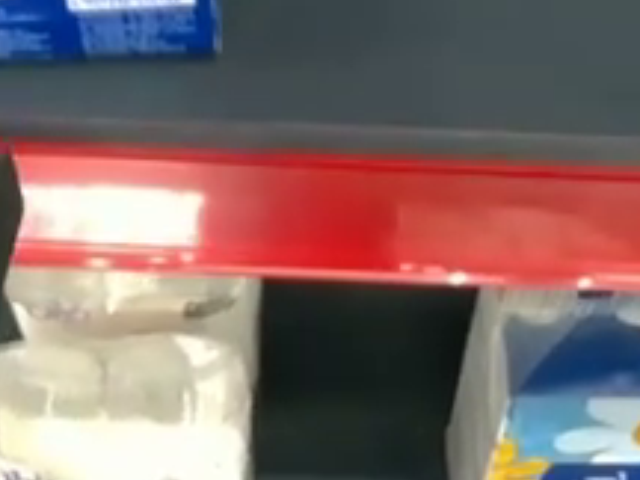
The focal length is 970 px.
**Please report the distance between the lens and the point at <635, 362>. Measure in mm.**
497

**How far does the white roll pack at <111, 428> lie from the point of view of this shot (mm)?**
520

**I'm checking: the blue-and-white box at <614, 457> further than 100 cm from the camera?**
no

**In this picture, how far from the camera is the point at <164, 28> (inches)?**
11.6

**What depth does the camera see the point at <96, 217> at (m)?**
0.290

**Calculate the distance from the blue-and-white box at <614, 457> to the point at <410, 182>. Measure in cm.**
30.8

